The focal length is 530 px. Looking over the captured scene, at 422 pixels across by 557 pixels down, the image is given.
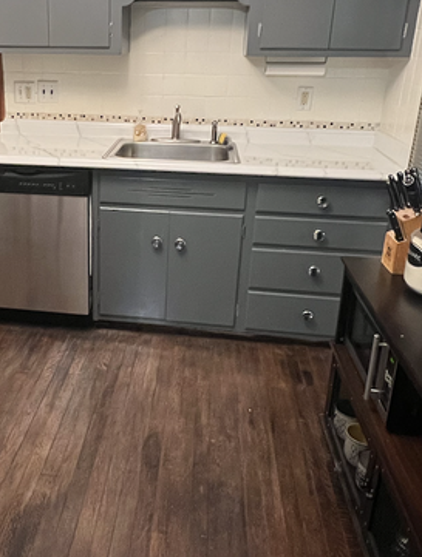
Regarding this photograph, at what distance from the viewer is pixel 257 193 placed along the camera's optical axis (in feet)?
8.18

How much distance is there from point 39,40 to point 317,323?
1.95m

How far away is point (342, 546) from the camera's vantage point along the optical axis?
1.83 m

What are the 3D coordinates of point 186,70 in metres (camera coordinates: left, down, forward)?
(0.14, -1.15, 2.79)

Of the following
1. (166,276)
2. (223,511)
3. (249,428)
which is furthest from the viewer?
(166,276)

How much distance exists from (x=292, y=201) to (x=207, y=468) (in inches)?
47.1

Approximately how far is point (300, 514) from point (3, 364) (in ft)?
4.50

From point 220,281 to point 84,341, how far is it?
0.74 metres

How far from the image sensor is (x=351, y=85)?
2.86m

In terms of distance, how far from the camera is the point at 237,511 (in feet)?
6.20

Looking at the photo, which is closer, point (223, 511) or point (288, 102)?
point (223, 511)

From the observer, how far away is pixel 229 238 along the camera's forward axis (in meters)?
2.58

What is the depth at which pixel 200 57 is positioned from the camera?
2768 mm

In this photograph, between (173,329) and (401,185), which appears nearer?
(401,185)

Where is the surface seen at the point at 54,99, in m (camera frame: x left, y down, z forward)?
(0.90, -1.04, 2.83)

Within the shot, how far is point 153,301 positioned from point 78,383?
583 millimetres

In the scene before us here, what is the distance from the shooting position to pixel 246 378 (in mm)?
2544

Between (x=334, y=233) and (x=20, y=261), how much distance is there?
4.94ft

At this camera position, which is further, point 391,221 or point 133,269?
point 133,269

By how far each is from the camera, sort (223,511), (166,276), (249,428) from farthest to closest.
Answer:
(166,276) > (249,428) > (223,511)

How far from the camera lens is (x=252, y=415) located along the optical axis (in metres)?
2.32

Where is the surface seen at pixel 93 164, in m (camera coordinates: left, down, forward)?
(0.55, -0.54, 2.36)

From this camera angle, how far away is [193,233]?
2.57 m
